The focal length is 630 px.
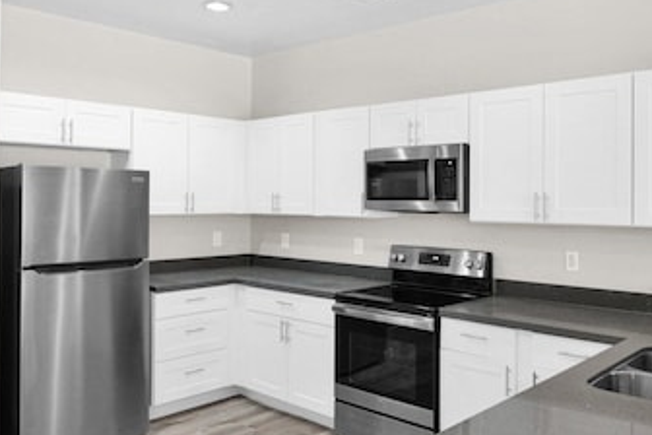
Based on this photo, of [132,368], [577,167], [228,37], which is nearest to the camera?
[577,167]

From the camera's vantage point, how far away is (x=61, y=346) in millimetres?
3492

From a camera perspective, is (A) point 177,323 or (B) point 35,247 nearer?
(B) point 35,247

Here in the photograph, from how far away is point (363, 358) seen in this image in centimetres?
366

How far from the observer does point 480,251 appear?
3.73 meters

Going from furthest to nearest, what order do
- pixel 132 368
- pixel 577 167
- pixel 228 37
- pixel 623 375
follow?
pixel 228 37, pixel 132 368, pixel 577 167, pixel 623 375

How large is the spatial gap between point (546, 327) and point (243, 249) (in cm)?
299

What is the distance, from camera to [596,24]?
129 inches

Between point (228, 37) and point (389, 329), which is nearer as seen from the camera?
point (389, 329)

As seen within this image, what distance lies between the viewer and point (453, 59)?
393 cm

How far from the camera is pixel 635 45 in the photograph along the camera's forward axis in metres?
3.16

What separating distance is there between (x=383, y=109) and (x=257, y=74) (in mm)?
1743

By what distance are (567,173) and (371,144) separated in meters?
1.31

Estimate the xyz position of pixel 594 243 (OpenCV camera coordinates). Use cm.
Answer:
(144, 14, 329)

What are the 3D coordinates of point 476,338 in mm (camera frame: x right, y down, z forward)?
(753, 603, 3116)

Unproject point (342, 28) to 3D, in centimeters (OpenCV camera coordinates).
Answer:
(12, -132, 434)

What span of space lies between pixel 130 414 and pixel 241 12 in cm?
255

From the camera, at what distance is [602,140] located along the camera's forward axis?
9.68ft

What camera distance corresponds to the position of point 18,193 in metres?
3.34

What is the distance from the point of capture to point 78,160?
4.29 metres

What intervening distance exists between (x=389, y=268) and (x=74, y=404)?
208 centimetres

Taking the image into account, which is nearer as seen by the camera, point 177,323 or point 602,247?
point 602,247

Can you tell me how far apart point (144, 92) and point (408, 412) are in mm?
2917
